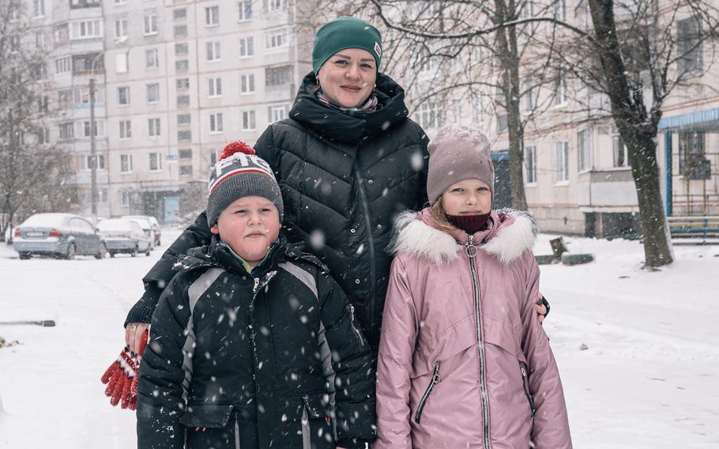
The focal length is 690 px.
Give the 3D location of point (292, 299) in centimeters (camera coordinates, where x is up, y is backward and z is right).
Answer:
(-28, -255, -25)

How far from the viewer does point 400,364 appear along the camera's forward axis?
254 centimetres

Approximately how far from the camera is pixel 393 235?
2.77 meters

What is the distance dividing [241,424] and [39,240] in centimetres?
2070

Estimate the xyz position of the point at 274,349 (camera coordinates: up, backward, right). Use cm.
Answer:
(-45, -250, -31)

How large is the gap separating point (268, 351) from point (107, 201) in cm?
5969

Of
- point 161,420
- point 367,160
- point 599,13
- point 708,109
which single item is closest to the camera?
point 161,420

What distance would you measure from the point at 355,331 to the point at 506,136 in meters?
30.8

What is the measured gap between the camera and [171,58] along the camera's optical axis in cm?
5675

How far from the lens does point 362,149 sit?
289cm

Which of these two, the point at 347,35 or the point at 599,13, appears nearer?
the point at 347,35

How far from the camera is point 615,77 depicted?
1273 cm

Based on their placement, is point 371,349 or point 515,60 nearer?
point 371,349

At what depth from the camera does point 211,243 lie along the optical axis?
2.66 m

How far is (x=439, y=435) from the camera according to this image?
8.16 ft

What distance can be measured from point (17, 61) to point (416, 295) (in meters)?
33.0

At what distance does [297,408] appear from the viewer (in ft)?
8.14

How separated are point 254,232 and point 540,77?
11047mm

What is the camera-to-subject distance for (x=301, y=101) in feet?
9.46

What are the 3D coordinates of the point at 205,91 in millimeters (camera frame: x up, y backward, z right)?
(10715, -55625, -12368)

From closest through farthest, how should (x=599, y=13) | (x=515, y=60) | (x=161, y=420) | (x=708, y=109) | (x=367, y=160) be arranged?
(x=161, y=420) < (x=367, y=160) < (x=599, y=13) < (x=515, y=60) < (x=708, y=109)

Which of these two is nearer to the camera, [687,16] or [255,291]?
[255,291]

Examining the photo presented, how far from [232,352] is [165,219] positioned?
58.3 metres
